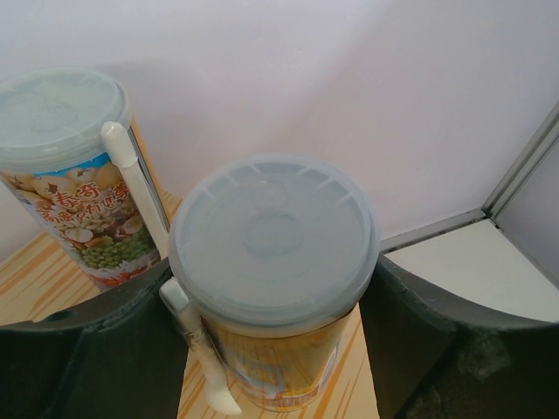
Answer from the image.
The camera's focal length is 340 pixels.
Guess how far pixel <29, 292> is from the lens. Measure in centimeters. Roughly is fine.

23 cm

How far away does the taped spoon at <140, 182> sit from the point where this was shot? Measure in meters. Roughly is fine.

0.16 m

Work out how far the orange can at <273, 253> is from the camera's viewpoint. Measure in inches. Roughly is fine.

4 in

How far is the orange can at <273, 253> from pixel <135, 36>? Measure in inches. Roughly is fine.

10 in

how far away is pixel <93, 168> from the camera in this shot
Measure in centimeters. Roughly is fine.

14 cm

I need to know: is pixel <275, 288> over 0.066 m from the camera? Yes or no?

Yes

